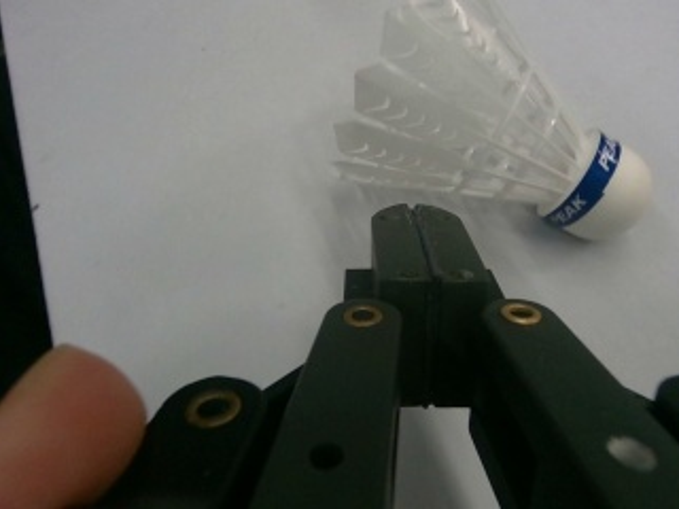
Which is further off, pixel (147, 393) or the shuttlecock at (503, 136)? Reply in plain English.
Answer:
It would be pixel (147, 393).
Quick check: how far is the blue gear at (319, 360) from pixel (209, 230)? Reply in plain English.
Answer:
I'd need a view that shows the blue gear, and this one doesn't.
i need the depth for pixel (429, 219)
Reply in plain English.
Answer:
Somewhere near 10.3 centimeters.
